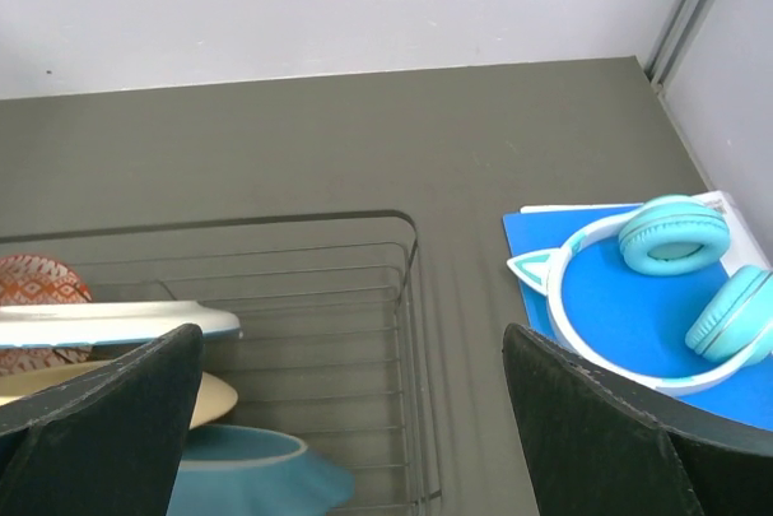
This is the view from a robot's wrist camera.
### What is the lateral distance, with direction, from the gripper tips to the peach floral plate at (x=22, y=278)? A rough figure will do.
left by 12 inches

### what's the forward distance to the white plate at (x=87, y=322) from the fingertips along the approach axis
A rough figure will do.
3 inches

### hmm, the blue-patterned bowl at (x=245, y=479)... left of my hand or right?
left

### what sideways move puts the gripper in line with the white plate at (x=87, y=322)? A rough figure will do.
left by 6 inches

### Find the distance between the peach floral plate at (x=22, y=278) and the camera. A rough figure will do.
17 inches

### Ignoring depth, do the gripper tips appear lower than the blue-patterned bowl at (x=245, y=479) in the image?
no

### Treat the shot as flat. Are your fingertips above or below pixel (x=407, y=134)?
below

